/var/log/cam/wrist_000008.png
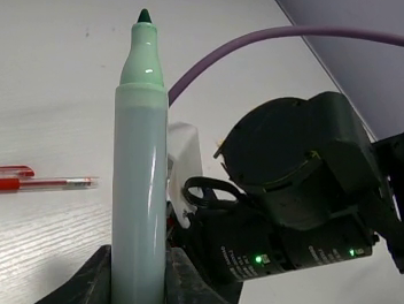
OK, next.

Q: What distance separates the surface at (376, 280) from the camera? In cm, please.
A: 60.4 centimeters
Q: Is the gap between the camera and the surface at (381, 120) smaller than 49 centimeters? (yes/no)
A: No
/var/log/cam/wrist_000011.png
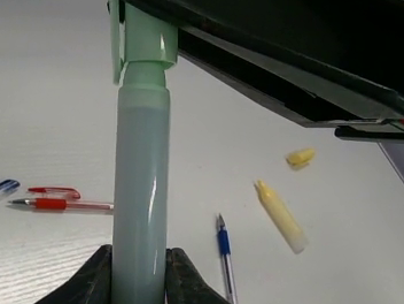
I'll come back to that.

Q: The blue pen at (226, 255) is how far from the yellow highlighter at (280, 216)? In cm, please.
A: 11.6 centimeters
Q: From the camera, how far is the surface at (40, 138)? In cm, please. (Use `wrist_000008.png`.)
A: 44.6 centimeters
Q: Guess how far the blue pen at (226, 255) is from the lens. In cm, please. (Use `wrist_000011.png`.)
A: 49.7 centimeters
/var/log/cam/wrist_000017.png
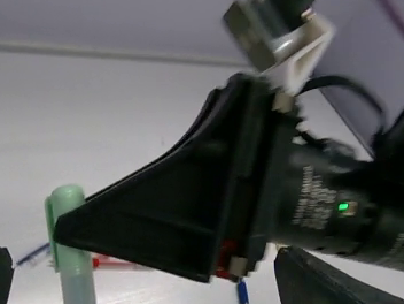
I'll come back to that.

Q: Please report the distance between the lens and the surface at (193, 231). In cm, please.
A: 21.5 centimeters
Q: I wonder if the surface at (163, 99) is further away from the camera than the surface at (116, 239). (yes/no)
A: Yes
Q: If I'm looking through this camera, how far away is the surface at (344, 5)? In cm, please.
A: 99.5 centimeters
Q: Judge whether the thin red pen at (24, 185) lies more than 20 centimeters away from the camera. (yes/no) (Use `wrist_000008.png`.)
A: Yes
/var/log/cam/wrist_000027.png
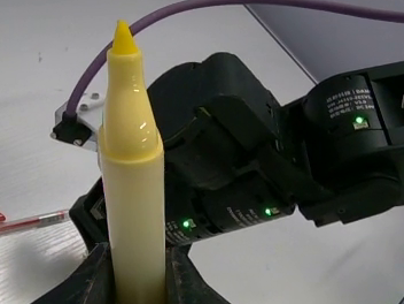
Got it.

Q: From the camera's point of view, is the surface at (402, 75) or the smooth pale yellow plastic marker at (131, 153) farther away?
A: The surface at (402, 75)
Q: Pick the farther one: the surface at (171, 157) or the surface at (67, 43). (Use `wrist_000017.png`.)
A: The surface at (67, 43)
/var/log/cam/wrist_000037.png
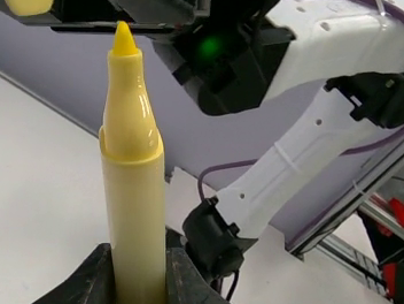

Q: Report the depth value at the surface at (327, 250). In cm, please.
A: 103.7 centimeters
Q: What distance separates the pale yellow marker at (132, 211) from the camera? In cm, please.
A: 10.9 centimeters
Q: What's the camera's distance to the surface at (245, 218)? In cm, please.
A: 53.4 centimeters
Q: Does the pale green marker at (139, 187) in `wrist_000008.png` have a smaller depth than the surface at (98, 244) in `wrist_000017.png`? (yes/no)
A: Yes
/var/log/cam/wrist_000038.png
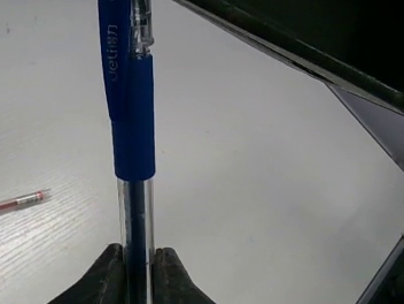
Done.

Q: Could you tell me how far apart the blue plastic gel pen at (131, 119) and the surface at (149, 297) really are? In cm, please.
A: 5.5 centimeters
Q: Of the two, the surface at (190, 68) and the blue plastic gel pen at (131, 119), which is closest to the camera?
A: The blue plastic gel pen at (131, 119)
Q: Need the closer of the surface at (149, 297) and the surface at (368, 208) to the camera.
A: The surface at (149, 297)
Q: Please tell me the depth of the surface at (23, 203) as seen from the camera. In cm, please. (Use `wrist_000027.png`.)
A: 42.2 centimeters
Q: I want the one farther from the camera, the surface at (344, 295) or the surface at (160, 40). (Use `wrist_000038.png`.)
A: The surface at (160, 40)
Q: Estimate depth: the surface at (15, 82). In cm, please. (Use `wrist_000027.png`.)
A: 50.8 centimeters
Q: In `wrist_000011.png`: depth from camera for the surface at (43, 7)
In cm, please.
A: 58.4 centimeters
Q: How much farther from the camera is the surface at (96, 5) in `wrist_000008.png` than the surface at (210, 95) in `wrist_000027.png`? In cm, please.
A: 38.0 centimeters
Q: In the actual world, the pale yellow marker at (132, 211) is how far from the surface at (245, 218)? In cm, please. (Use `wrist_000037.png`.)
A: 43.5 centimeters
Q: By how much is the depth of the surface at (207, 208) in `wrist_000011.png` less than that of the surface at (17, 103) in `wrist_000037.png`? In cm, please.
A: 20.3 centimeters
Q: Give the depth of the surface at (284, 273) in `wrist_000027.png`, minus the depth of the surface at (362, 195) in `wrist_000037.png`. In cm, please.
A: -32.1 centimeters
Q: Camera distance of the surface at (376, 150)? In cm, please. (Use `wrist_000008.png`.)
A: 28.0 centimeters
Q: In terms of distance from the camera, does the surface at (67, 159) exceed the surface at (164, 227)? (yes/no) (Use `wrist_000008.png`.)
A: Yes
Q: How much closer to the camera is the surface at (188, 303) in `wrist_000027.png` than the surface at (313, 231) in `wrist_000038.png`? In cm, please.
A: 49.4 centimeters
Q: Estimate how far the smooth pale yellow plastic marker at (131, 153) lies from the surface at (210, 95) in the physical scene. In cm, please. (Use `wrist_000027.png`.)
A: 13.8 centimeters
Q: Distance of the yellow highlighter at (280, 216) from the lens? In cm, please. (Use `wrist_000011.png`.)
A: 58.2 centimeters
